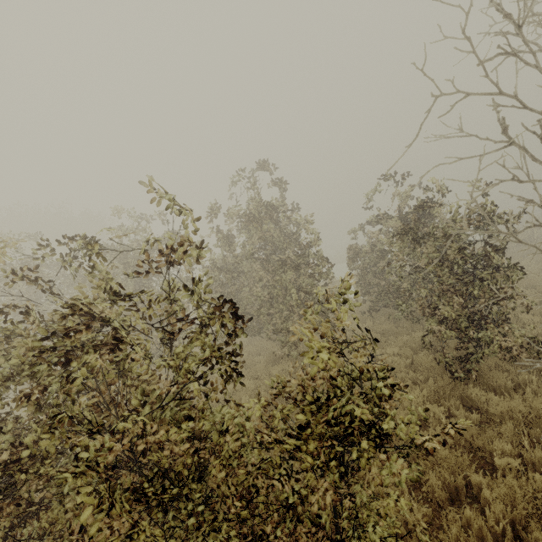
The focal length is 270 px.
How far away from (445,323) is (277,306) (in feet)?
16.9

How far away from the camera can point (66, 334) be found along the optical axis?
229 centimetres

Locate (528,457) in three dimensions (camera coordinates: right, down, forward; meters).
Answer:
(3.85, 2.80, 4.06)

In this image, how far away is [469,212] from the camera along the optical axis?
545 cm

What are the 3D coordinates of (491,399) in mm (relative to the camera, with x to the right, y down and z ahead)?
(4274, 2486, 5250)

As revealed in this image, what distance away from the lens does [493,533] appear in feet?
10.8

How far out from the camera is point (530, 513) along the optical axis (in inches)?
135

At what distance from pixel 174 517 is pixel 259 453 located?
85 centimetres

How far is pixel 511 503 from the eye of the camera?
11.4 ft

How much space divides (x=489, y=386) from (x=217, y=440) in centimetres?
629

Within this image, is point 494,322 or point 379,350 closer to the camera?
point 494,322

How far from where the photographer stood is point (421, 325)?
9.64 meters

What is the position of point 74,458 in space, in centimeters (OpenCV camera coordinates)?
(-126, 120, 174)

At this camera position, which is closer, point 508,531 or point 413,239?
point 508,531

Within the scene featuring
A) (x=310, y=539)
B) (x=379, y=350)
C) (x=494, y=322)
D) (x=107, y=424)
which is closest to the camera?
(x=310, y=539)

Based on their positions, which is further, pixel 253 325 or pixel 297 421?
pixel 253 325

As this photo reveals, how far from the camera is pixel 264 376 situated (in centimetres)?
838

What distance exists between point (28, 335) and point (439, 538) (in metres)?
5.53

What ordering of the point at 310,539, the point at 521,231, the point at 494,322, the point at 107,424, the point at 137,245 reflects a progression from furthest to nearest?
the point at 137,245
the point at 494,322
the point at 521,231
the point at 107,424
the point at 310,539

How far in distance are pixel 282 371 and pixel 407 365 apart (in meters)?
3.86

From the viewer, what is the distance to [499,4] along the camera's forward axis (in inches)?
129

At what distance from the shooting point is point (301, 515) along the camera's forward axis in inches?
66.2

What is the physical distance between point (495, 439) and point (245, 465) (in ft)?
16.1
